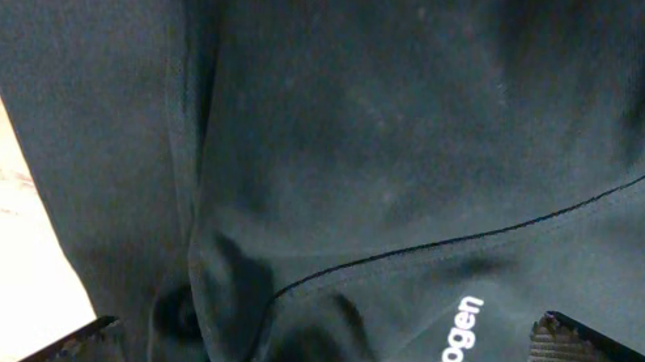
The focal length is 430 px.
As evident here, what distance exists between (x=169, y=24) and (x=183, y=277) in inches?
3.81

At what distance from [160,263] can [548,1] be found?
171mm

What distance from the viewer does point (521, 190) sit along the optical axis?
0.156 meters

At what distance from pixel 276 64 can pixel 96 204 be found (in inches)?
3.47

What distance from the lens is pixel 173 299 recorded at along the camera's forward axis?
0.579ft

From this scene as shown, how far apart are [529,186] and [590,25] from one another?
0.057 metres

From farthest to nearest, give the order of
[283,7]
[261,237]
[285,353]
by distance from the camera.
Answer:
[285,353] → [261,237] → [283,7]

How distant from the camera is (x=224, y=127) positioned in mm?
150

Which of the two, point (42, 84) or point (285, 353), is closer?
point (42, 84)

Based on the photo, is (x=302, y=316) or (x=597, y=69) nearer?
(x=597, y=69)

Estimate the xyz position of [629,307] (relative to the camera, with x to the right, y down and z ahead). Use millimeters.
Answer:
(134, 55, 180)

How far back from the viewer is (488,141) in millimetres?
150

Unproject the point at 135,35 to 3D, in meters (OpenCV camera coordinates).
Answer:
(-0.061, -0.048, 0.140)

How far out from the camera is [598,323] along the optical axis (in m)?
0.184

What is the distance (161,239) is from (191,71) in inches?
2.68

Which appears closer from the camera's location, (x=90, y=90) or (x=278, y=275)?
(x=90, y=90)

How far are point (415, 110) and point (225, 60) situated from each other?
0.067m

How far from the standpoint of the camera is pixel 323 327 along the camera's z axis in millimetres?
180

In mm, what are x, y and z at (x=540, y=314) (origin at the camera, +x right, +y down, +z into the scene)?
(94, 57, 178)

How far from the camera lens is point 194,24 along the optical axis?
0.457 ft

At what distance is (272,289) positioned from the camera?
0.173 m

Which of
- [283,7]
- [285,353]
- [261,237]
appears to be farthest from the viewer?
[285,353]

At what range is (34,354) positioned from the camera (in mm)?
72
